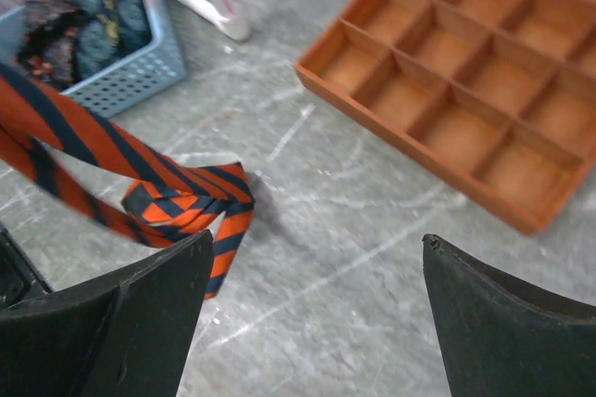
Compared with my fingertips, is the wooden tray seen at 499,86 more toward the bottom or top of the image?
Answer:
Top.
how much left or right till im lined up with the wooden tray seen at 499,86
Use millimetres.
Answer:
214 millimetres to the right.
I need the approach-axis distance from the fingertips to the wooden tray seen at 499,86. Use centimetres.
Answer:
30.6 centimetres.
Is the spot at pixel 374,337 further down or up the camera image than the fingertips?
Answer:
Down.
